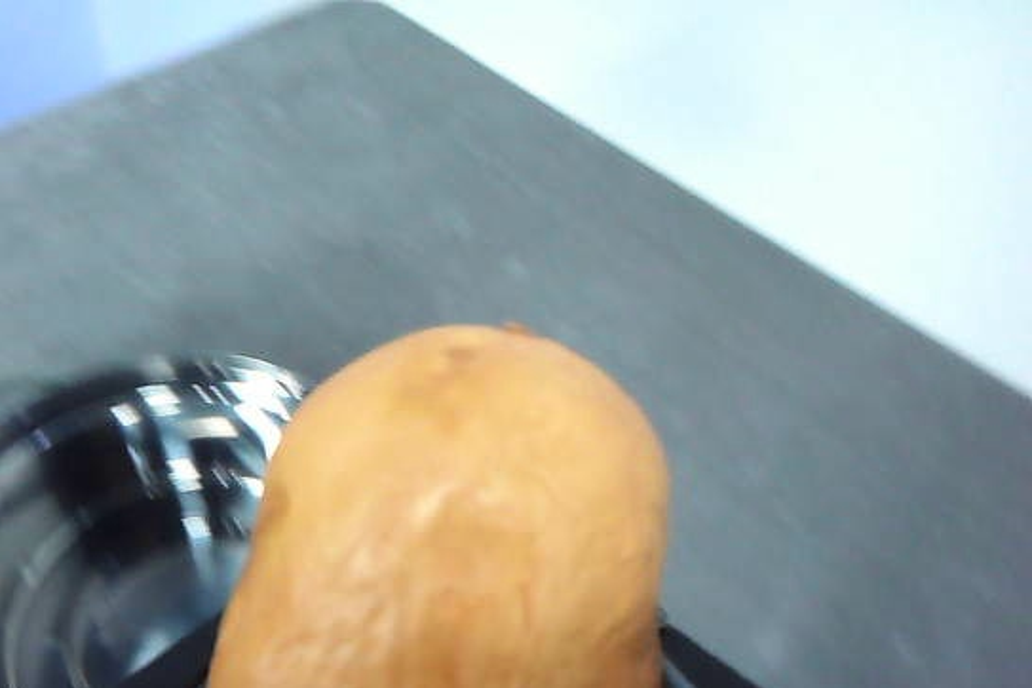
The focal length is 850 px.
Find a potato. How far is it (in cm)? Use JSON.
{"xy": [441, 626], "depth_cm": 8.2}
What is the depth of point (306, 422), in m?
0.099
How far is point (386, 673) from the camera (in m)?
0.081
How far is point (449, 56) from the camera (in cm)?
89.9
